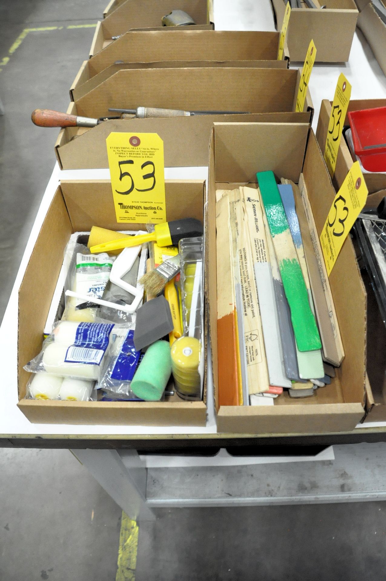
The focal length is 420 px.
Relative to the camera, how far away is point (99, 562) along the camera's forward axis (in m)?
1.41

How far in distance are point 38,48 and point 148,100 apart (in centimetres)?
313

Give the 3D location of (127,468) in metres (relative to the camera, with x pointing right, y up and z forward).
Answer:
(-0.18, -0.49, 1.14)

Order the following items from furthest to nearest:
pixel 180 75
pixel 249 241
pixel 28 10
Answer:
pixel 28 10, pixel 180 75, pixel 249 241

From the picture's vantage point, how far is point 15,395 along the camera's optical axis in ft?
2.75

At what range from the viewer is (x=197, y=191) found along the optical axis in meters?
1.09

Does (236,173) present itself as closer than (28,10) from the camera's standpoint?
Yes

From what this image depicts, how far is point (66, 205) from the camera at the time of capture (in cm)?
113

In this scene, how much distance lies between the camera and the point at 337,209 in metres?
0.86

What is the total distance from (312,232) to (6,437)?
0.84 meters

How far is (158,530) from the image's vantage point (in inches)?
58.4

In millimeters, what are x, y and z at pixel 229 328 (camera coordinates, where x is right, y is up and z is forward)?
(79, -82, 891)

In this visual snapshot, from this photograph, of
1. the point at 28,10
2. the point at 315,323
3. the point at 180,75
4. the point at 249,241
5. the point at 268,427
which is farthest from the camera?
the point at 28,10

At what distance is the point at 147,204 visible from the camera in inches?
44.8

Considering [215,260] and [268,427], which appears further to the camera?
[215,260]

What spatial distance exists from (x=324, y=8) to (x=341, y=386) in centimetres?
156

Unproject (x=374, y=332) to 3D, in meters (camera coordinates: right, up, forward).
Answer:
(0.37, -0.08, 0.84)

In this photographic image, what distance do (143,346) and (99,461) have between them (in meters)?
0.38

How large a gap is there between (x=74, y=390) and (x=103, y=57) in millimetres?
1311

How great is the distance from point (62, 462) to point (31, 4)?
4.74 metres

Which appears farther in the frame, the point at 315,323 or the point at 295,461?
the point at 295,461

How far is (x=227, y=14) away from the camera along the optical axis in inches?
71.9

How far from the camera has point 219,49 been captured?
1.54m
